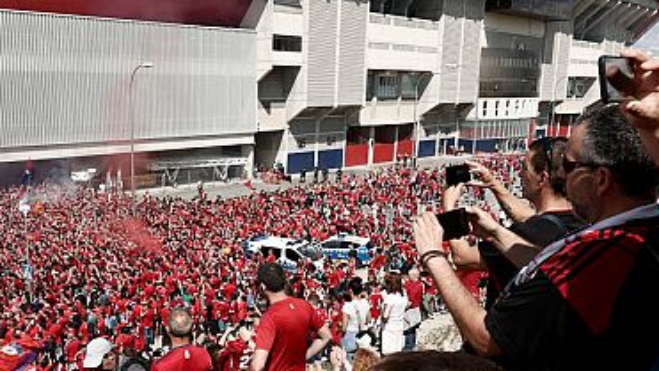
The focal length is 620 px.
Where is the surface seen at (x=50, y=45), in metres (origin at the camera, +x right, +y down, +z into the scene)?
(-13.97, -7.02, 29.48)

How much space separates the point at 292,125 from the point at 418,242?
1552 inches

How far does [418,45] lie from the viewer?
162ft

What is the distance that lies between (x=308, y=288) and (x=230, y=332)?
247 cm

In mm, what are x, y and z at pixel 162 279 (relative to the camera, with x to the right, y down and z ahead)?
(-3987, 2229, 14096)

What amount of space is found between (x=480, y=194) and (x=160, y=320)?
340 inches

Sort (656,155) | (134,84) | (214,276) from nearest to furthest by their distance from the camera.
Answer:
(656,155) < (214,276) < (134,84)

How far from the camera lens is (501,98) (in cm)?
6072

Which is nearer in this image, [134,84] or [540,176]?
[540,176]

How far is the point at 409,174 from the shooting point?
117ft

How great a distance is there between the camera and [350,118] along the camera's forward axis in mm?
46255

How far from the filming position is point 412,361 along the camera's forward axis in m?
1.92

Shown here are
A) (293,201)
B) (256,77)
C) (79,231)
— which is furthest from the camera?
(256,77)

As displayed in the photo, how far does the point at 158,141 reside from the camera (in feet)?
113

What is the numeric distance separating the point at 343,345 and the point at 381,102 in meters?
39.4

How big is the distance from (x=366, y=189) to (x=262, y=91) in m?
13.5

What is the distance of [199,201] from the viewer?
2590 cm

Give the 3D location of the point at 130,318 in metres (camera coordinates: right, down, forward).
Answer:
(-3.90, 2.60, 11.49)

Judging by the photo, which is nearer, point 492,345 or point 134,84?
point 492,345

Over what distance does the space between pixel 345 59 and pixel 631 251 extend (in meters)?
41.4

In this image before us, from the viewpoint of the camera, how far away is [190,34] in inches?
1370

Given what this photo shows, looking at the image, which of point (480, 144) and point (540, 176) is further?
point (480, 144)

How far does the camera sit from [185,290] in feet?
45.7
